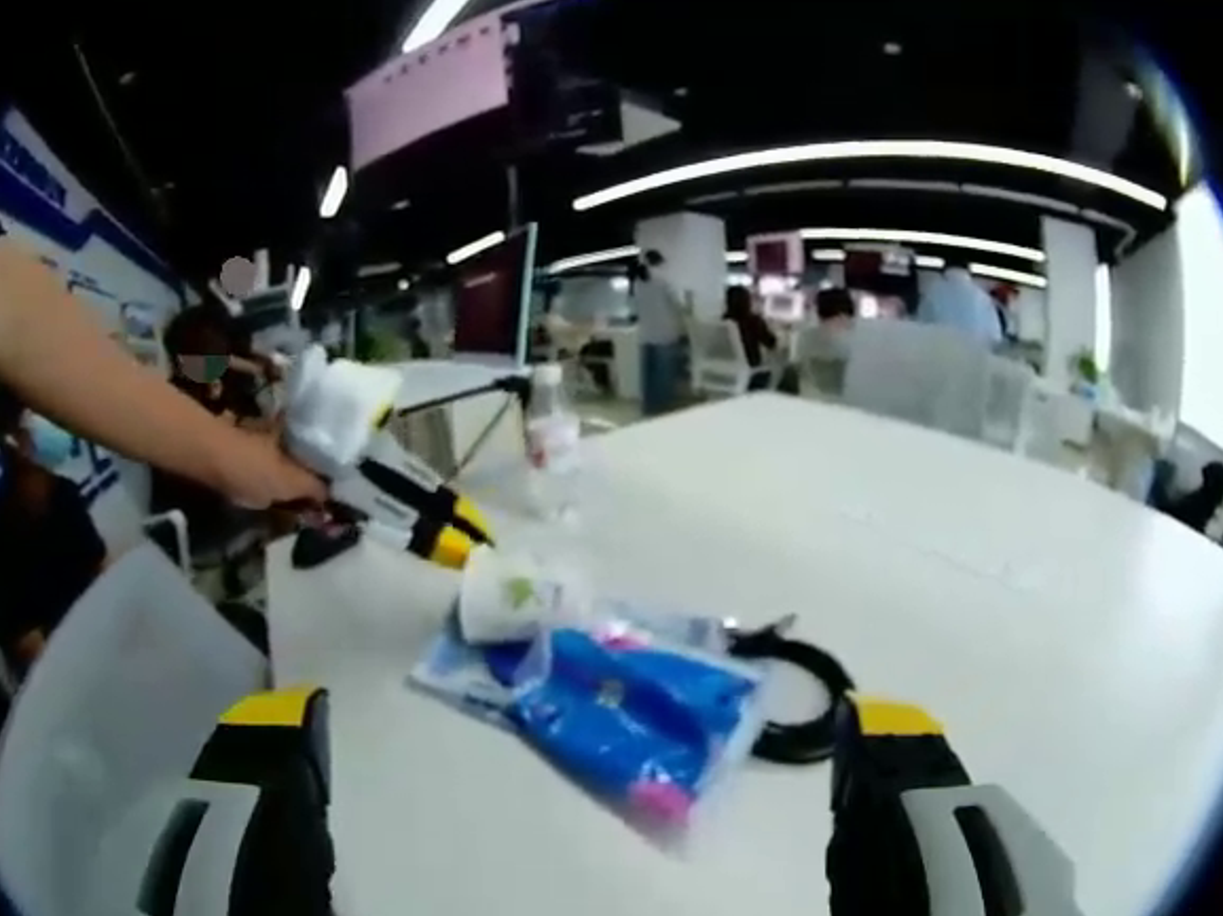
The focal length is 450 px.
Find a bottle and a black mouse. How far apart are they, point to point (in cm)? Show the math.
Bottle: at (551, 419), depth ≈ 48.8 cm
Black mouse: at (316, 546), depth ≈ 47.5 cm
Offset across the image ≈ 32.0 cm
Depth offset = 48.8 − 47.5 = 1.3 cm
Straight-line distance = √(offset across the image² + depth offset²) = √(32.0² + 1.3²) = 32.0 cm
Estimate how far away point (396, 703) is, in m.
0.280
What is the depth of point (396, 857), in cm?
17.0
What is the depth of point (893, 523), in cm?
43.7
